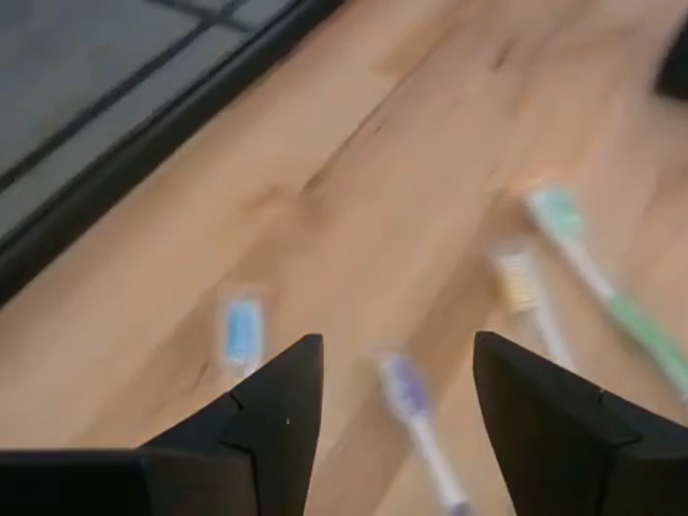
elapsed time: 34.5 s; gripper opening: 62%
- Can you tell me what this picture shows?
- A blurry close-up shows a dark two-fingered gripper over a wooden surface with several toothbrushes lying on it, and a dark-edged grey object in the upper left corner.
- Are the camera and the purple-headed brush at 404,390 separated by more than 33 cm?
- No
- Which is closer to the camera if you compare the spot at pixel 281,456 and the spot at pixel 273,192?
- The spot at pixel 281,456
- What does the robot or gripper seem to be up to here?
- Picking up toothbrushes
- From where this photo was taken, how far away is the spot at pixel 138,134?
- 30.3 cm
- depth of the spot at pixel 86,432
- 21.6 cm
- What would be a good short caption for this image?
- Gripper above toothbrushes on a wooden surface
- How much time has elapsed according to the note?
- The elapsed time is 34.5 s.
